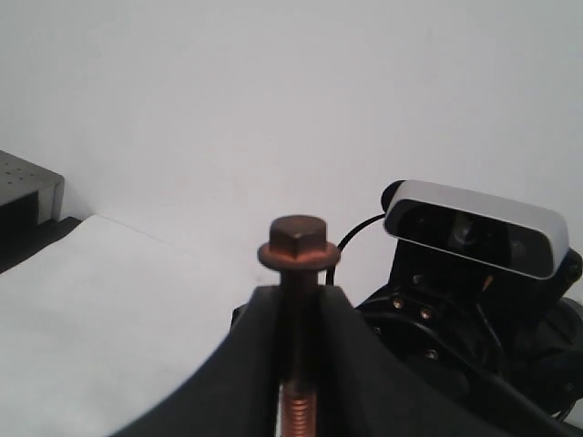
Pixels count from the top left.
depth reading for the point at (17,208): 698 mm
depth reading for the point at (401,398): 68 mm
depth reading for the point at (33,270): 638 mm
depth reading for the point at (316,221): 108 mm
